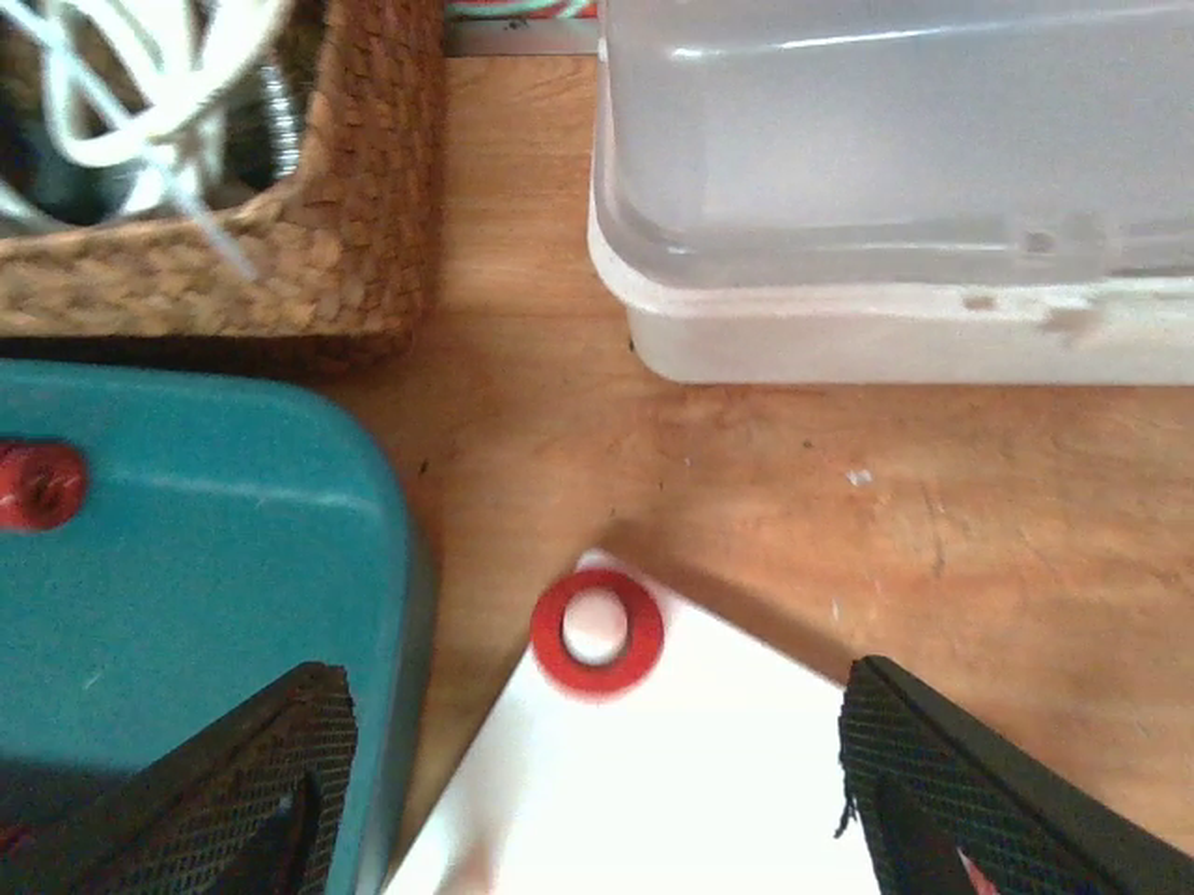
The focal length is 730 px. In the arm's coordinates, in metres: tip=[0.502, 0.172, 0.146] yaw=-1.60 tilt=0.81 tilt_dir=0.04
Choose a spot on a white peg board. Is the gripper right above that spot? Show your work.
White peg board: pixel (691, 782)
Spot straight below the gripper: (634, 698)
Offset right in the image ≈ 0.015 m
Offset up in the image ≈ -0.022 m
Image right, in the arm's axes = (cos(yaw), sin(yaw)) = (cos(-1.60), sin(-1.60)) = (-0.029, -1.000)
Image up, in the arm's axes = (-sin(yaw), cos(yaw)) = (1.000, -0.029)
Move = offset right · image right + offset up · image up = 0.015 · (-0.029, -1.000) + (-0.022) · (1.000, -0.029) = (-0.022, -0.014) m
New position = tip + move = (0.502, 0.172) + (-0.022, -0.014) = (0.480, 0.158) m
Distance to move = √((-0.022)² + (-0.014)²) = 0.026 m
Lined up (within 0.02 m)? 0.026 ≥ 0.02, so no
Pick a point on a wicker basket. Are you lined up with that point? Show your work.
Wicker basket: pixel (338, 237)
Spot straight below the gripper: (634, 698)
Offset right in the image ≈ -0.075 m
Offset up in the image ≈ 0.116 m
Image right, in the arm's axes = (cos(yaw), sin(yaw)) = (cos(-1.60), sin(-1.60)) = (-0.029, -1.000)
Image up, in the arm's axes = (-sin(yaw), cos(yaw)) = (1.000, -0.029)
Move = offset right · image right + offset up · image up = -0.075 · (-0.029, -1.000) + 0.116 · (1.000, -0.029) = (0.118, 0.072) m
New position = tip + move = (0.502, 0.172) + (0.118, 0.072) = (0.620, 0.244) m
Distance to move = √(0.118² + 0.072²) = 0.138 m
Lined up (within 0.02 m)? 0.138 ≥ 0.02, so no
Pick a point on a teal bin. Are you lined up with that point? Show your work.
Teal bin: pixel (237, 549)
Spot straight below the gripper: (634, 698)
Offset right in the image ≈ -0.131 m
Offset up in the image ≈ 0.045 m
Image right, in the arm's axes = (cos(yaw), sin(yaw)) = (cos(-1.60), sin(-1.60)) = (-0.029, -1.000)
Image up, in the arm's axes = (-sin(yaw), cos(yaw)) = (1.000, -0.029)
Move = offset right · image right + offset up · image up = -0.131 · (-0.029, -1.000) + 0.045 · (1.000, -0.029) = (0.049, 0.130) m
New position = tip + move = (0.502, 0.172) + (0.049, 0.130) = (0.551, 0.302) m
Distance to move = √(0.049² + 0.130²) = 0.139 m
Lined up (within 0.02 m)? 0.139 ≥ 0.02, so no
